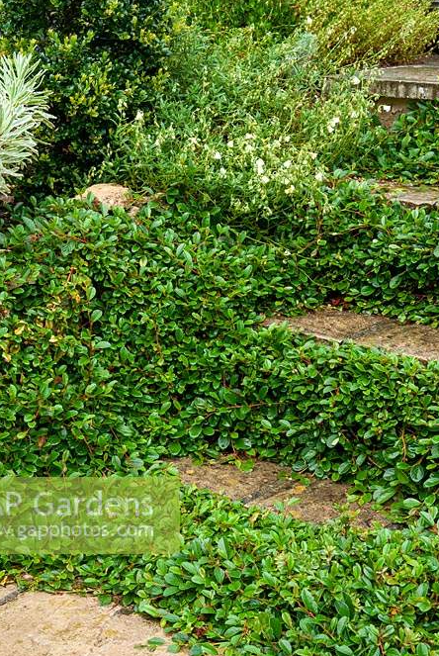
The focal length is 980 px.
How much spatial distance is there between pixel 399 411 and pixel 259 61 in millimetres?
2637

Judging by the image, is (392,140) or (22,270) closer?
(22,270)

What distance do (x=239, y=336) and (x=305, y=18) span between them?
8.88 ft

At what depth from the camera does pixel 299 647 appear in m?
2.63

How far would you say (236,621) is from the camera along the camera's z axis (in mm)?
2715

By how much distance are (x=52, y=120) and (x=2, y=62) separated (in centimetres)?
42

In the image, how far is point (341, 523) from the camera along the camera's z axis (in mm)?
3084

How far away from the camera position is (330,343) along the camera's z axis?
12.6ft

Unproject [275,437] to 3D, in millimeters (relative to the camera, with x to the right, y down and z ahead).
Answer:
(214, 420, 3750)

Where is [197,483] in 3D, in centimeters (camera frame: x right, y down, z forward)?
(-8, 57, 358)

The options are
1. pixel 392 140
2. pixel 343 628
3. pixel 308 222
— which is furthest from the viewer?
pixel 392 140

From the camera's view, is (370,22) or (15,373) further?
(370,22)

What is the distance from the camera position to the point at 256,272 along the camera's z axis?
4.26 meters

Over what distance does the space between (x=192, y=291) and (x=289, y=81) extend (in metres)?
1.87

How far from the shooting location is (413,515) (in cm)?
325

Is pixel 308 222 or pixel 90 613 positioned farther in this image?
pixel 308 222

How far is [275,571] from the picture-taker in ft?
9.34

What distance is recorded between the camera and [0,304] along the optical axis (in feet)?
12.1

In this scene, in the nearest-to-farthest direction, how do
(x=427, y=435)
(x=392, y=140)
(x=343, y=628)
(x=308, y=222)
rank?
(x=343, y=628)
(x=427, y=435)
(x=308, y=222)
(x=392, y=140)

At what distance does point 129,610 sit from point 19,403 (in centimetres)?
90

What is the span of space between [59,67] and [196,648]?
9.48ft

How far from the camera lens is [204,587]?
2.88m

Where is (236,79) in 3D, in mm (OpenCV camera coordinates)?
(90, -1286, 5076)
